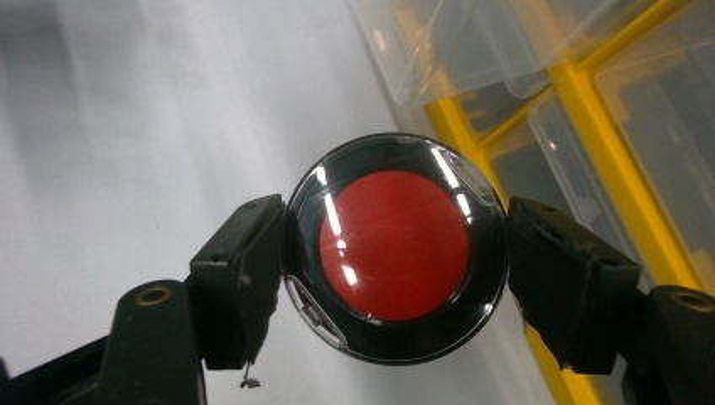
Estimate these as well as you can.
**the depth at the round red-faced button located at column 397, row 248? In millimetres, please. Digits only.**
82

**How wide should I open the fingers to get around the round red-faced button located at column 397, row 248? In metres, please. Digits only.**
0.033

